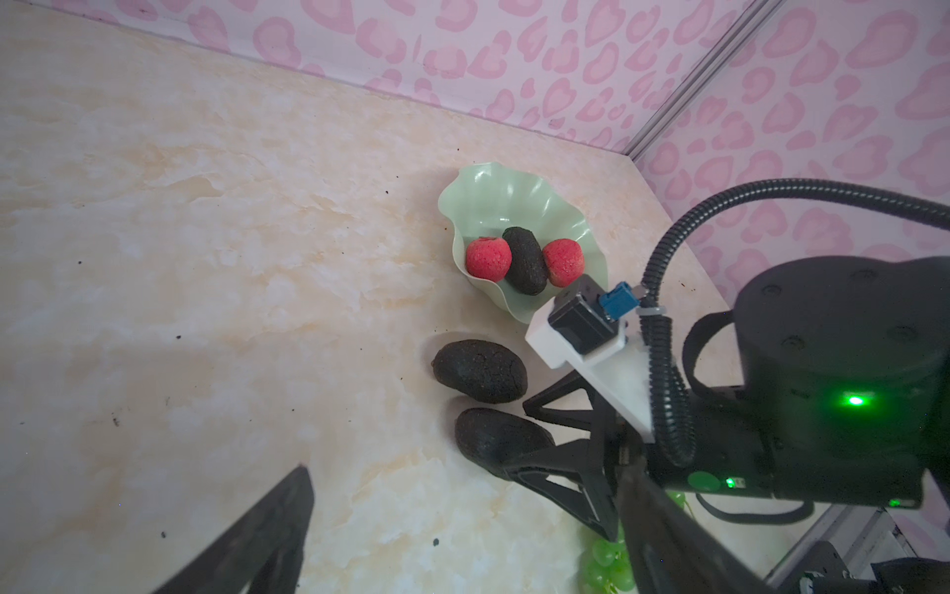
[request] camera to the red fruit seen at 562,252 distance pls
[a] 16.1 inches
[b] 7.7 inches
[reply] a
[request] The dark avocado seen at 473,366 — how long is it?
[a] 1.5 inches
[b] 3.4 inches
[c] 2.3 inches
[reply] b
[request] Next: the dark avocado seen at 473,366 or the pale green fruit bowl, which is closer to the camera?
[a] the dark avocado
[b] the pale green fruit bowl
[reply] a
